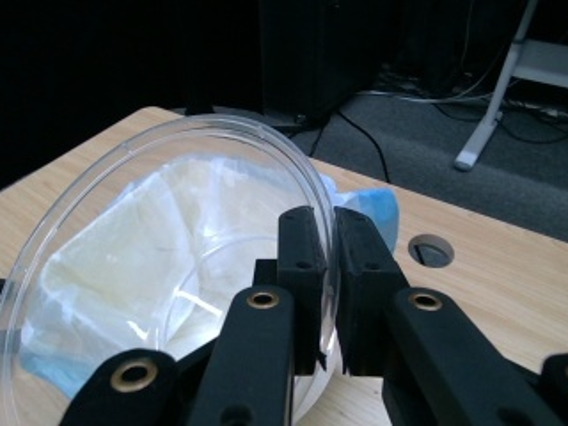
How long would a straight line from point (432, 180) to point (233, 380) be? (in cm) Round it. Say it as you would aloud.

One hundred fifty-nine centimetres.

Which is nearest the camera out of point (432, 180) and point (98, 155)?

Point (98, 155).

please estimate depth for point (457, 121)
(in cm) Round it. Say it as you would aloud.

One hundred eighty centimetres.

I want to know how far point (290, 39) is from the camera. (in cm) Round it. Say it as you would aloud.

One hundred fifty-five centimetres.

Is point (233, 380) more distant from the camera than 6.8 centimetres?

No.

